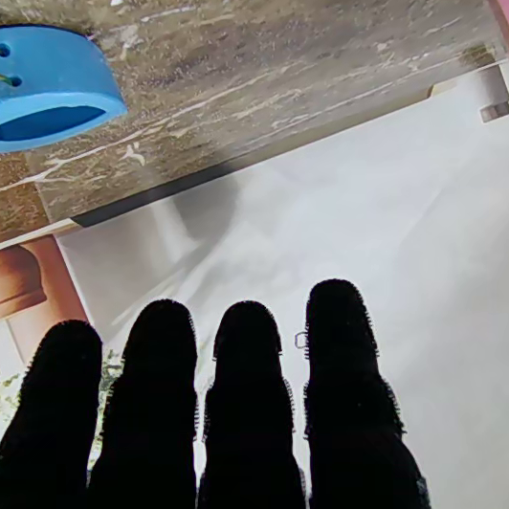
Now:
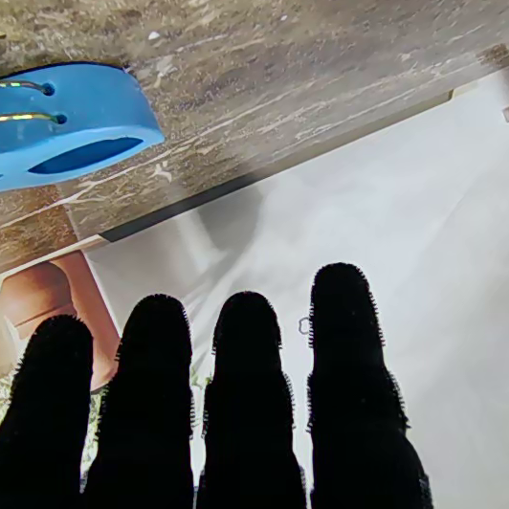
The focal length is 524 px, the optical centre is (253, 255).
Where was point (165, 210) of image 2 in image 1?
[139, 197]
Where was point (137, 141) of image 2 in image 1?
[99, 111]
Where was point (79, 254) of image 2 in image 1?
[51, 238]
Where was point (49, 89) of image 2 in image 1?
[4, 50]
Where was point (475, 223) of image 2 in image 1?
[451, 220]
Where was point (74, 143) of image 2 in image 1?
[29, 108]
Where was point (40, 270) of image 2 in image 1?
[10, 253]
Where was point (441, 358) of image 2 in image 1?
[412, 353]
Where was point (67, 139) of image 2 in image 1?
[22, 102]
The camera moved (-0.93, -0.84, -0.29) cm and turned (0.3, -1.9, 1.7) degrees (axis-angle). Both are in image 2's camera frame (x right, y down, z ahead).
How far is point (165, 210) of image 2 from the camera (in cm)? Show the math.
Match in image 1: (139, 197)
Lens distortion: small
With the camera's turn undone = (139, 197) rotated by (-0.3, 1.9, -1.7) degrees = (156, 203)
Shift in x = 156 - 165 = -9 px, too small to triangulate
Depth by eye ≈ 60.9 cm
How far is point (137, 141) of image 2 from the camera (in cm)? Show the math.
Match in image 1: (99, 111)
Lens distortion: small
With the camera's turn undone = (99, 111) rotated by (-0.3, 1.9, -1.7) degrees = (114, 120)
Shift in x = 114 - 137 = -23 px
Pixels from centre = 114 - 253 = -139 px
Depth = (focal length * move right - pixels from centre * move ahead) / shift = (524 * (-0.93) - (-139) * (-0.29)) / (-23) = (-487.32 - 40.31) / (-23) = -527.63 / (-23) = 22.9 cm
